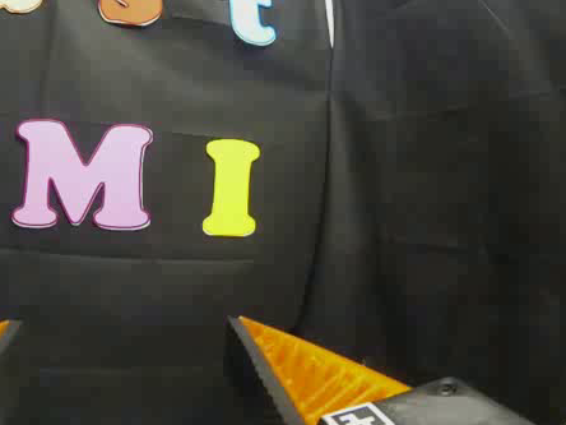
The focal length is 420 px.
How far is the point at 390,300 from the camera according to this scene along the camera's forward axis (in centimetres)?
110.3

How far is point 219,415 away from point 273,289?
497 mm

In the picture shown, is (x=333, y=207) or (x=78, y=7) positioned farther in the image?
(x=333, y=207)

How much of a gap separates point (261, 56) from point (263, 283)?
0.783 m

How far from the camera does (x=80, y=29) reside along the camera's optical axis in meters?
0.945

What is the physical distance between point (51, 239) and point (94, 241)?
0.359ft

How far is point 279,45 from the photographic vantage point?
4.121 ft

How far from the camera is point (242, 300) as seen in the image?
1.176 m

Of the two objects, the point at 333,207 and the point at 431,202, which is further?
the point at 333,207

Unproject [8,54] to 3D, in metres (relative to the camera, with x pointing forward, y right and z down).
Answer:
(0.842, -0.699, -0.473)

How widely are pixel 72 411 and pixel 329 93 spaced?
1353mm

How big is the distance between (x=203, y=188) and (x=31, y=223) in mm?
466

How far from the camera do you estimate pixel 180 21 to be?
3.592 feet

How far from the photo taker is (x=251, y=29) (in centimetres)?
120.7

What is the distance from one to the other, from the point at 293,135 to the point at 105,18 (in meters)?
0.691

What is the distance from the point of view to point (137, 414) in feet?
3.396

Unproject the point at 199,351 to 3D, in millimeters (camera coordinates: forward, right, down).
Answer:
(1114, -203, 454)

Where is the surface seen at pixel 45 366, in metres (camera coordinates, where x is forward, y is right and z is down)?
(0.892, -0.560, 0.490)

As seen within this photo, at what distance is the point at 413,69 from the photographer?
42.98 inches

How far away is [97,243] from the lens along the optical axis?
3.156 feet
